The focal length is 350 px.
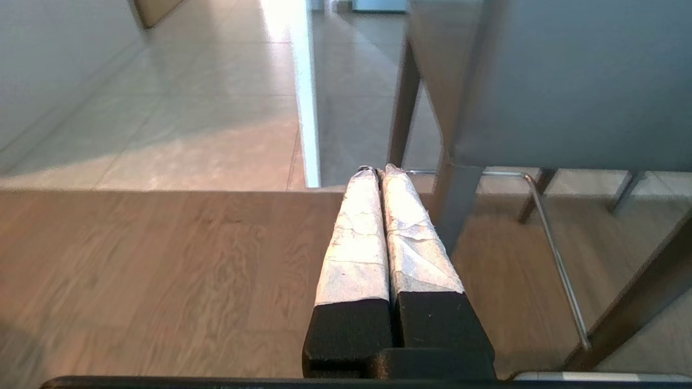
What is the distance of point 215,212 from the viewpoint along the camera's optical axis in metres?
1.01

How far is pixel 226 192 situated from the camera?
1064 millimetres

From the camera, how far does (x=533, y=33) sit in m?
0.25

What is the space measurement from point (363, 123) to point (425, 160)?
0.965ft

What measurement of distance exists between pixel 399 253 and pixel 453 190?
0.30 meters

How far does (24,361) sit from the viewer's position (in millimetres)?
713

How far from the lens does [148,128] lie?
1.30 m

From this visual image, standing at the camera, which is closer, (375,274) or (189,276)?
(375,274)

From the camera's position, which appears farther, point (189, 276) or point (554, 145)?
point (189, 276)

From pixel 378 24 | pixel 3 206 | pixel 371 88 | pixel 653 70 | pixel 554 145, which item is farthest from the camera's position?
pixel 378 24

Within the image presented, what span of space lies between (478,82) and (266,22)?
216.0cm

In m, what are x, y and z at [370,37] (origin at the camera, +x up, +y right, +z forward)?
(0.913, 0.131, 1.957)

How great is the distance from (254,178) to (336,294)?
1076 millimetres

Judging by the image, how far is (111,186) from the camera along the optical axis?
107.5 centimetres

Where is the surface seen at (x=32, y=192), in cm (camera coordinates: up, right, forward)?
(2.5, -95.1, 105.2)

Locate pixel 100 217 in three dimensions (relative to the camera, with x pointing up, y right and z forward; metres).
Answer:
(-0.048, -0.698, 0.986)

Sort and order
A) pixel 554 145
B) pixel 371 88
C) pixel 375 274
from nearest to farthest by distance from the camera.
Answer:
pixel 375 274 → pixel 554 145 → pixel 371 88

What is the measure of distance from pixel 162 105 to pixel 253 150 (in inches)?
20.48

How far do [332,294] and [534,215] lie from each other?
108.4cm

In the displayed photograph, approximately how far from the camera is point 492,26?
25.6cm

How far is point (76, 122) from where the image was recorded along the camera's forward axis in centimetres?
132.4

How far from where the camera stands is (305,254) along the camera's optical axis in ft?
2.98

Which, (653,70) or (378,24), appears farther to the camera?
(378,24)
